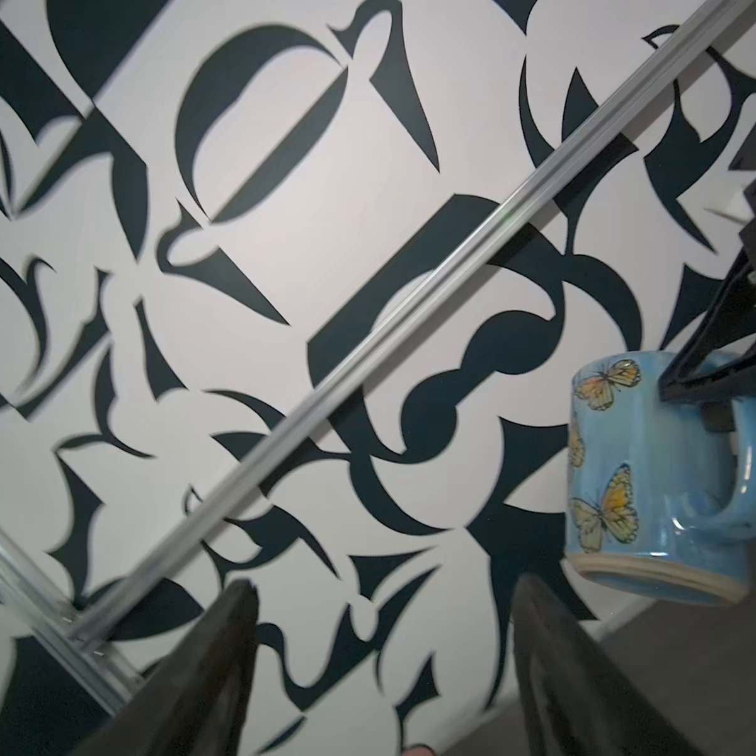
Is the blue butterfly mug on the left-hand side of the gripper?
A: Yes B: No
B
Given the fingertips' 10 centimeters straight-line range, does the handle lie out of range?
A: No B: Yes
B
